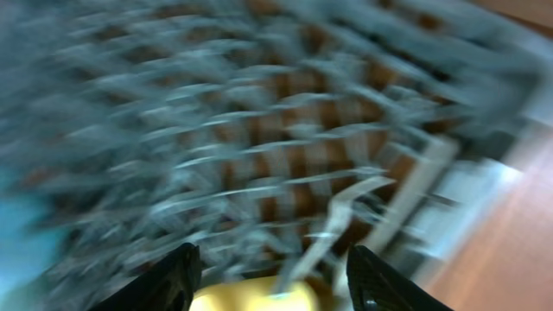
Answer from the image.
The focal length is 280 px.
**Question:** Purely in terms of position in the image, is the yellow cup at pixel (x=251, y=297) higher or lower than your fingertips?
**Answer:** Lower

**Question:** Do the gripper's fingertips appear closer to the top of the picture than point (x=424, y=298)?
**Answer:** Yes

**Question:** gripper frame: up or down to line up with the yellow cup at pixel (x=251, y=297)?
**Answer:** Down

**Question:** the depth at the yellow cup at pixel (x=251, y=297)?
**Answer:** About 198 mm

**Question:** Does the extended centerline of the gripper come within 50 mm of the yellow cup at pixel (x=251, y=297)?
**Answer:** No

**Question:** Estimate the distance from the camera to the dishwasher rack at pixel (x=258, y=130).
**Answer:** About 284 mm

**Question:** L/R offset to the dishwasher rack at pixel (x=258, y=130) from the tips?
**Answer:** 17 mm to the left

